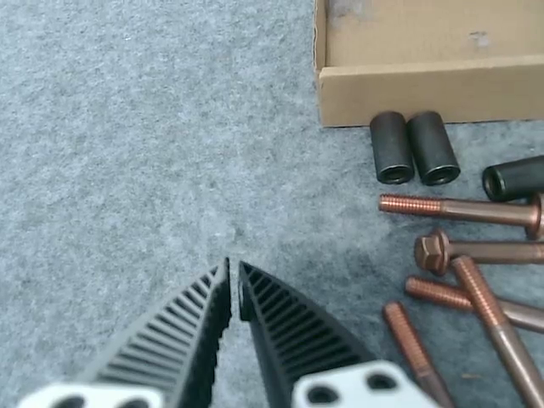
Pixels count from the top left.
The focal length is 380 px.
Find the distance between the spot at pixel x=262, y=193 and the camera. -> around 19.2 cm
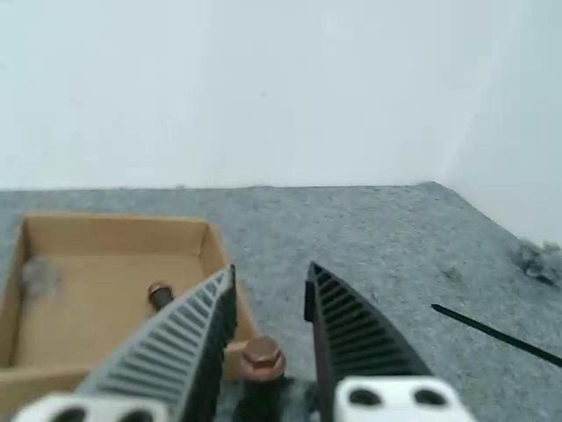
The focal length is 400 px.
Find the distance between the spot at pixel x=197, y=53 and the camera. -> around 41.0 cm
